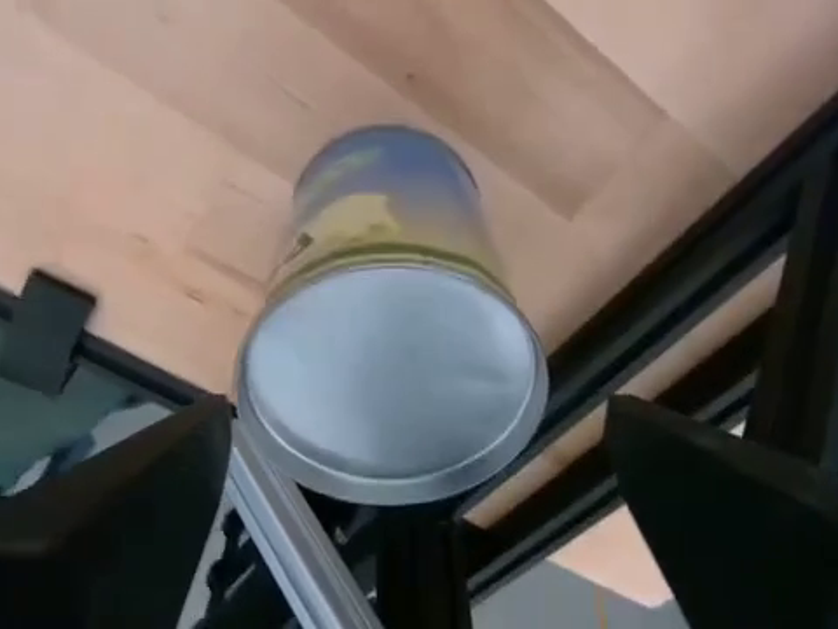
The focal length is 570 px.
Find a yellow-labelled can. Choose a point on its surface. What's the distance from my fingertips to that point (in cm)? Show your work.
Where the fingertips would meet: pixel (429, 414), depth ≈ 10.9 cm
Yellow-labelled can: pixel (386, 332), depth ≈ 10.6 cm
Ahead = object depth − fingertip depth = 10.6 − 10.9 = -0.3 cm
Right of the fingertips ≈ -0.8 cm
Down from the fingertips ≈ -1.6 cm
Straight-line distance = √(ahead² + right² + down²) = √((-0.3)² + (-0.8)² + (-1.6)²) = 1.8 cm
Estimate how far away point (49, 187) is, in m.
0.20
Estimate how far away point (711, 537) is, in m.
0.08
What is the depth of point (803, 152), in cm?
17.5
